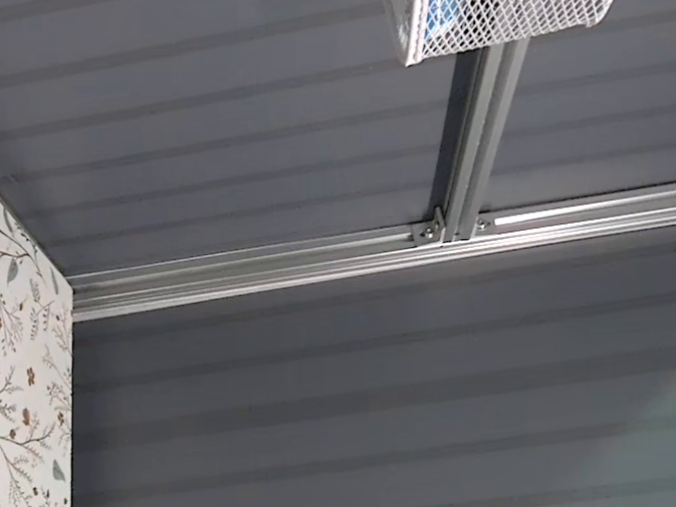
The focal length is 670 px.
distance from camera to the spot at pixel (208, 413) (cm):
73
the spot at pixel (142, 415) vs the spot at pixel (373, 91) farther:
spot at pixel (142, 415)
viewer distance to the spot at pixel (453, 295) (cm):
79
